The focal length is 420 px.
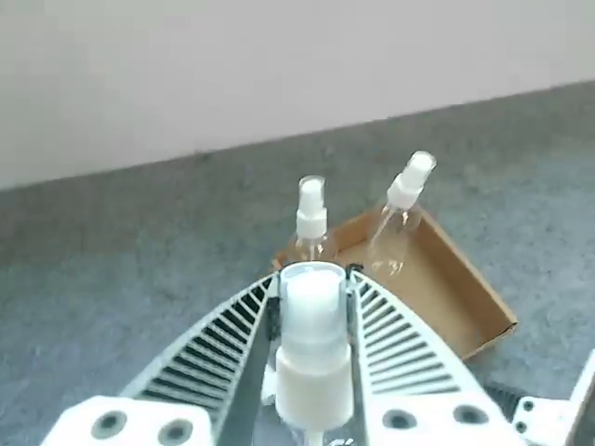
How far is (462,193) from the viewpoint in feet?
1.544

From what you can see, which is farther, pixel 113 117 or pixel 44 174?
pixel 44 174

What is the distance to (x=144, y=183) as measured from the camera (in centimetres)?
50.8

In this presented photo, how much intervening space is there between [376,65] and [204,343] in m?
0.449

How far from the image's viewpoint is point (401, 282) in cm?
41.1

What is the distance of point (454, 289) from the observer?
0.402 metres

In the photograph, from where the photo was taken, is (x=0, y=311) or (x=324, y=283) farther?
(x=0, y=311)

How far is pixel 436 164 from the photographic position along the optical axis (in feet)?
1.631

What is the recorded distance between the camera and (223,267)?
43.4 cm

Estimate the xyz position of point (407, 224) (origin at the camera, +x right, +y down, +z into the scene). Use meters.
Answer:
(0.093, 0.002, 0.354)

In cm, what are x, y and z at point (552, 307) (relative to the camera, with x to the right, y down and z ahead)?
(23.6, 7.8, 38.9)

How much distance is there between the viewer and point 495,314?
0.356 metres

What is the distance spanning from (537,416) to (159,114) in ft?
1.465

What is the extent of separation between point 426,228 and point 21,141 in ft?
1.475

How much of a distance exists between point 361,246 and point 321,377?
31.0cm

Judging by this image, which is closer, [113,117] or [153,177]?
[113,117]

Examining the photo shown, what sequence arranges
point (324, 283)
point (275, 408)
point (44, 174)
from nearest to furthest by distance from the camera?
point (324, 283)
point (275, 408)
point (44, 174)

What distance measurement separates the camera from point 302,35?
1.434 ft

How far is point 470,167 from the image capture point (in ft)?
1.614

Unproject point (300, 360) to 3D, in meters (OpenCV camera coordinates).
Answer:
(0.001, 0.043, 0.132)

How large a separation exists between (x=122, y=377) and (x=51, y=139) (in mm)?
282

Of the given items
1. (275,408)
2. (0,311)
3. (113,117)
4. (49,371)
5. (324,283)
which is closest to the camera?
(324,283)

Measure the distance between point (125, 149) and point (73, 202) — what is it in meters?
0.086
